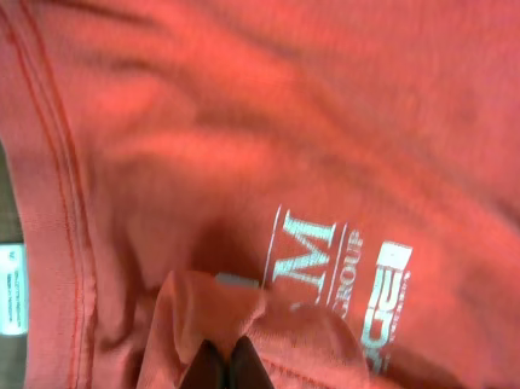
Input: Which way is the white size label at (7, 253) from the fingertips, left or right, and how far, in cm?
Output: Left: 8.4 centimetres.
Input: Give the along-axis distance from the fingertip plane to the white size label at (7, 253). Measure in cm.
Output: 5.6 centimetres.
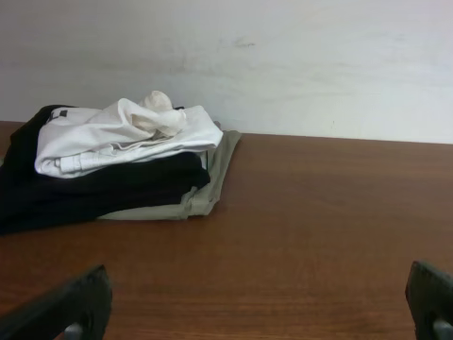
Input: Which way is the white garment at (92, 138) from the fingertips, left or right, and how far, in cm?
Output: Left: 19.8 centimetres.
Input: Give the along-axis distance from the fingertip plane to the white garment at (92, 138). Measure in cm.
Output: 26.4 centimetres.
